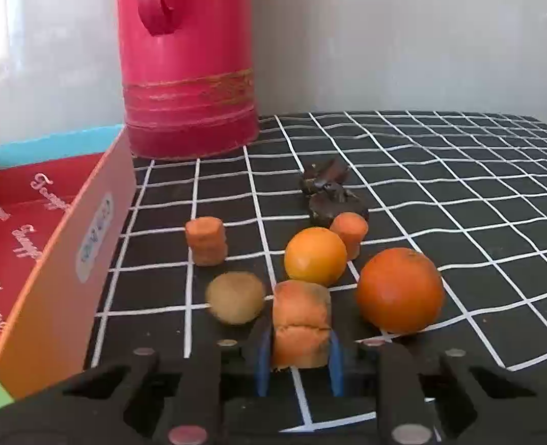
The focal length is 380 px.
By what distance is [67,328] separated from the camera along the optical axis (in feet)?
0.462

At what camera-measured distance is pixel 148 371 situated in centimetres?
8.5

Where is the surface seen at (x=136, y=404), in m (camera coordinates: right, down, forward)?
(-0.031, 0.040, 0.074)

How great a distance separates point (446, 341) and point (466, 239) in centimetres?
9.7

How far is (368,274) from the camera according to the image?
165mm

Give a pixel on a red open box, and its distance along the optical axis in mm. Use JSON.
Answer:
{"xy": [55, 247], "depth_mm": 139}

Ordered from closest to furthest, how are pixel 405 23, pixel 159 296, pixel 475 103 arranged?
pixel 159 296, pixel 405 23, pixel 475 103

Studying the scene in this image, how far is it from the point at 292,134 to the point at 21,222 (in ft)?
0.933

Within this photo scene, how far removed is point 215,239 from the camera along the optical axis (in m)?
0.210

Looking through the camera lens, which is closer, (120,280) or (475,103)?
(120,280)

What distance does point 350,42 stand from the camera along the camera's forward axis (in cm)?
45.9

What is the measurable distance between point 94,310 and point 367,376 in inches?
5.68

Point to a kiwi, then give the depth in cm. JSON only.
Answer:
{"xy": [236, 297], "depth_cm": 16.6}

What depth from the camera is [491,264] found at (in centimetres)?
20.6

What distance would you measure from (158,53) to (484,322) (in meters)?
0.326

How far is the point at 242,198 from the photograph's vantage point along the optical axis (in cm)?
28.3

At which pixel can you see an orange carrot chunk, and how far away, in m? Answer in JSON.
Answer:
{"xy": [301, 323], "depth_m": 0.135}

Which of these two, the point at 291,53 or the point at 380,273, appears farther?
the point at 291,53

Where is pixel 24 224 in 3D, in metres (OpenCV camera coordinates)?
(-0.201, -0.001, 0.258)

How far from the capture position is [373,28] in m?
0.454

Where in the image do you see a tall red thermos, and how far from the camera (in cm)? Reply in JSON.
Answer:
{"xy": [189, 24], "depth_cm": 29.7}
